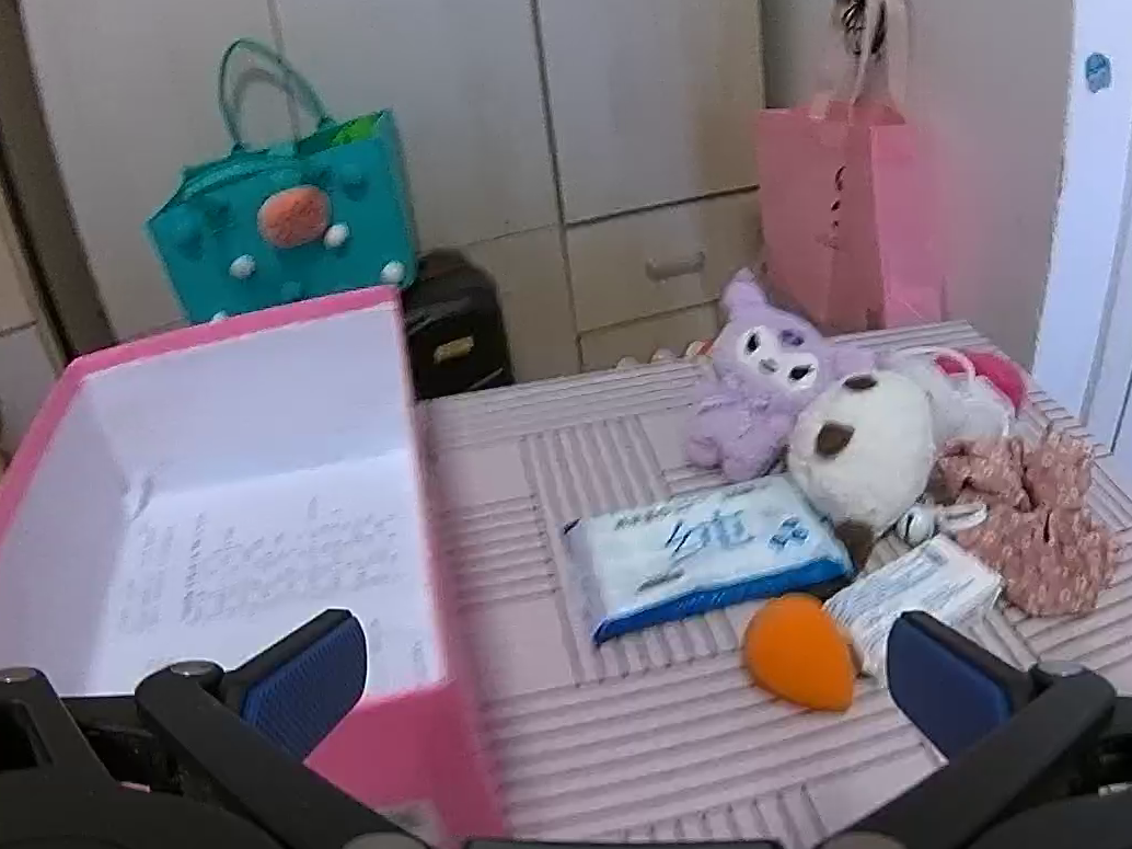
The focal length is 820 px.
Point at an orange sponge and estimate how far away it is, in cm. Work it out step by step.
Pixel: (800, 655)
Endpoints: (742, 654), (853, 654)
Size in pixels = 853 - 742 = 111 px
Actual size ≈ 4.7 cm
Distance from the camera = focal length * actual size / size in pixels = 820 * 4.7 / 111 = 34.7 cm
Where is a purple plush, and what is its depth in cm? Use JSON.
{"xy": [751, 381], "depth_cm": 44.1}
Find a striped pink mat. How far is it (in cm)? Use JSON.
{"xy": [609, 737], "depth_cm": 31.5}
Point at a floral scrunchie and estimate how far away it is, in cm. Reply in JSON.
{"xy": [1041, 524], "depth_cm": 36.2}
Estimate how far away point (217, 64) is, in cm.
90.1
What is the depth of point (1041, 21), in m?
0.593
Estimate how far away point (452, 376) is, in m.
1.011
